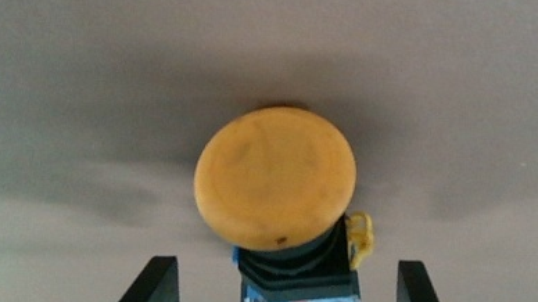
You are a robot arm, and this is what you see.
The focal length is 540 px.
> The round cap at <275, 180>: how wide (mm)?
37 mm
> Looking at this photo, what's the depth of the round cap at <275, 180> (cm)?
12.1 cm
